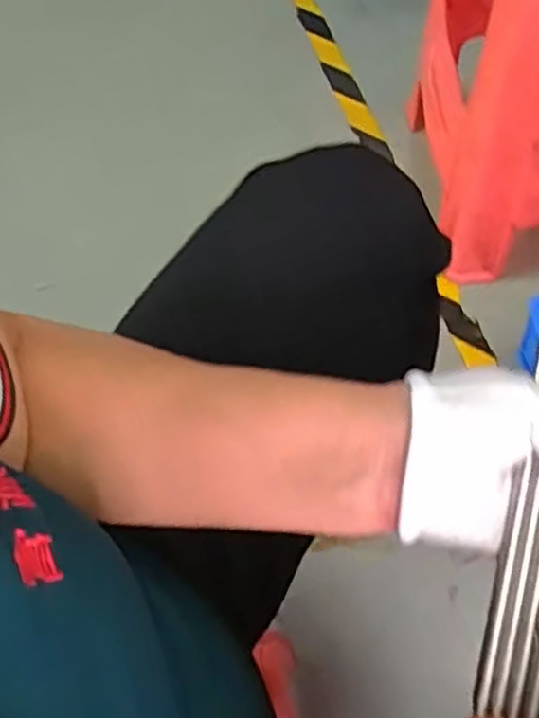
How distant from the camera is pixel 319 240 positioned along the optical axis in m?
0.452

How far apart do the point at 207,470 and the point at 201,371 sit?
45mm

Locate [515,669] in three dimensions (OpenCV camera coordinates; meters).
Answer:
(0.107, 0.135, 0.311)

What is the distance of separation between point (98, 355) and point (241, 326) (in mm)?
141

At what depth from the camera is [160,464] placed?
0.340 m

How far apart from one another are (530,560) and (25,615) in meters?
0.210

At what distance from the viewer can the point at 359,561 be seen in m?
0.760

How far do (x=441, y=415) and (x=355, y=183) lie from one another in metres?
0.181

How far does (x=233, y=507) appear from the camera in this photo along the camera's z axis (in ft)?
1.106

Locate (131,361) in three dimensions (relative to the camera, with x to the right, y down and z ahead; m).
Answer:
(-0.063, 0.001, 0.356)

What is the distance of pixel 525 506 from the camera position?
1.047ft

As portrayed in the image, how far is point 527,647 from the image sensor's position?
312 mm

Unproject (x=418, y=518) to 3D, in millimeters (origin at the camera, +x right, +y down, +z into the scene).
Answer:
(63, 67, 303)

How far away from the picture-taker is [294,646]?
72.5cm

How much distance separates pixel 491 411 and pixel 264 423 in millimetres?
99

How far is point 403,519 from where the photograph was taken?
304mm

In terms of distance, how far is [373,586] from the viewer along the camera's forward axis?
2.389 ft
